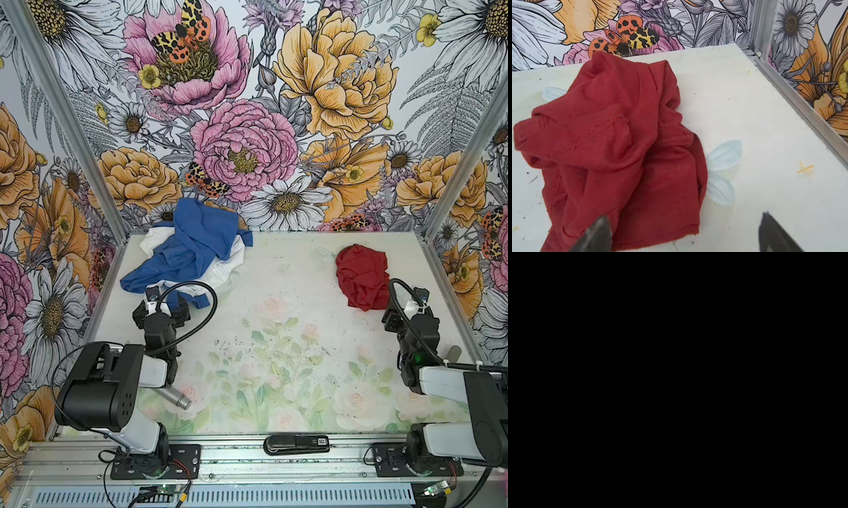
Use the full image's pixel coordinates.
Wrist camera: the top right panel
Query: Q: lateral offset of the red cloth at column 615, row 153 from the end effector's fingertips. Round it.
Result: Left: 6 centimetres.
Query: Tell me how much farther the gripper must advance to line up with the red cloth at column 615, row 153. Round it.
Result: 8 centimetres.
